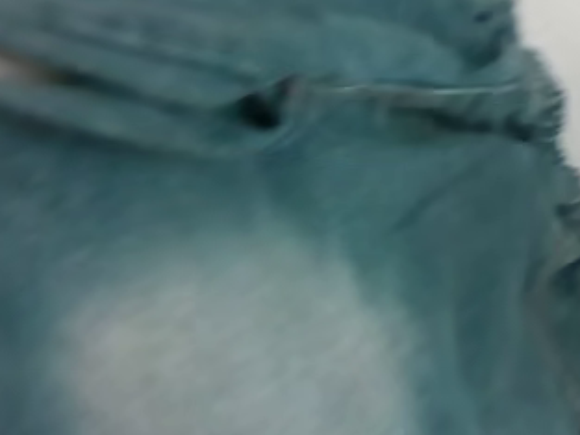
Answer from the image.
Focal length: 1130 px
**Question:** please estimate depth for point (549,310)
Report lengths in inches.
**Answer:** Around 20.4 in.

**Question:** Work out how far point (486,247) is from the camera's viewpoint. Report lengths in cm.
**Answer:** The camera is 47.9 cm from point (486,247).

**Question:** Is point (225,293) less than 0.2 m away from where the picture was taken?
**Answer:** nope

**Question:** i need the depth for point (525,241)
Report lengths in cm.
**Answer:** About 51.3 cm from the camera.

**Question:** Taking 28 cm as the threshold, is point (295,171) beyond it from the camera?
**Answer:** yep

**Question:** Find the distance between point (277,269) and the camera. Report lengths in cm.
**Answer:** About 34.8 cm from the camera.

